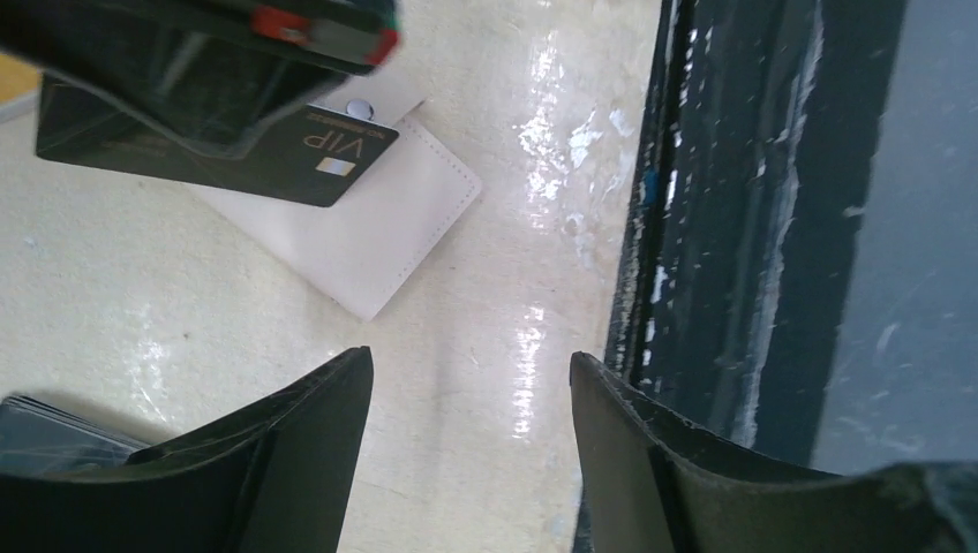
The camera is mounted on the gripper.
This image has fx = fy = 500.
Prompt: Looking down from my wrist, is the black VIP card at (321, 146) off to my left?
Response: yes

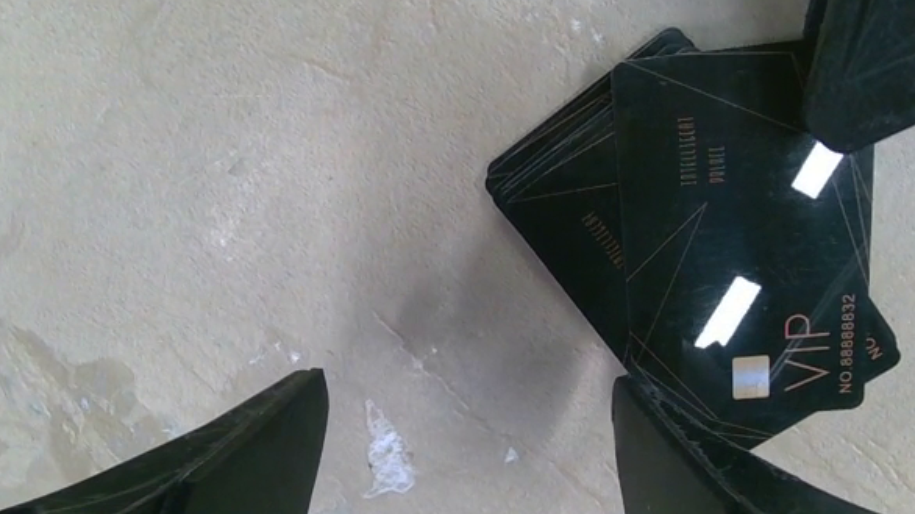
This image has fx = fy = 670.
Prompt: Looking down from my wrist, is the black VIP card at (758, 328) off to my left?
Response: no

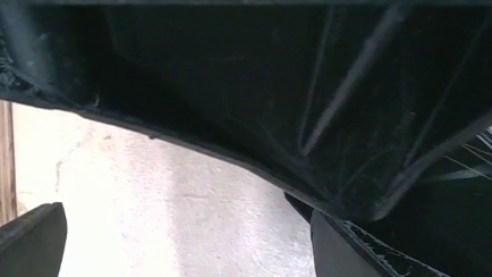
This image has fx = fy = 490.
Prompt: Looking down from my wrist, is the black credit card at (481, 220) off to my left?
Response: no

